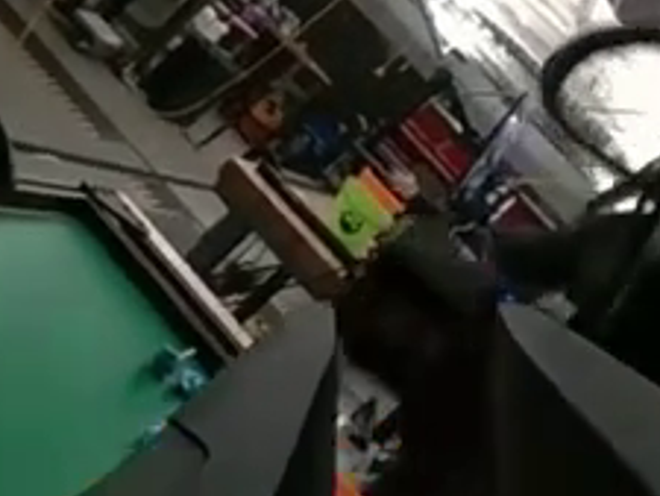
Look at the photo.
Measured from the camera, the point at 409,60 is 4.8 m away.
The point at 118,48 is at a depth of 4.9 m.
The z-distance from the camera to the point at 180,77 is 4.9 m.
Looking through the camera, the point at 242,63 is about 4.9 m away.
From the point at 118,48 to the point at 415,359 it is 4.9 m.
The point at 124,271 lies at roughly 0.8 m from the camera.
